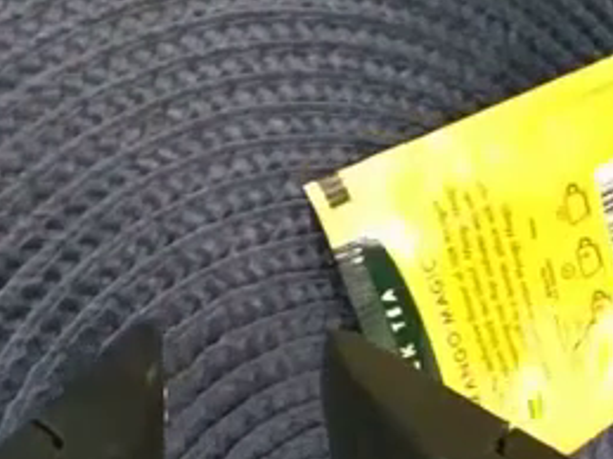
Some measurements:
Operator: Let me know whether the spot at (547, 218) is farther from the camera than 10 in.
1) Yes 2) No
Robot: 2
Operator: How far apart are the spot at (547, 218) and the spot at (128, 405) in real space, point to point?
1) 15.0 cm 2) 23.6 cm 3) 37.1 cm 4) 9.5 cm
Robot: 4
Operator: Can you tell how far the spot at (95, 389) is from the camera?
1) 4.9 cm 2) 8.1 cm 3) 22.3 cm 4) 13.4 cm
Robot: 2
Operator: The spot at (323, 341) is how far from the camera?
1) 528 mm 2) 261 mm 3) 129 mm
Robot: 3
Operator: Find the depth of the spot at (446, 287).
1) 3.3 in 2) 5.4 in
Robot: 2
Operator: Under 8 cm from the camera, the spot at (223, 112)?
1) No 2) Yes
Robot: 1
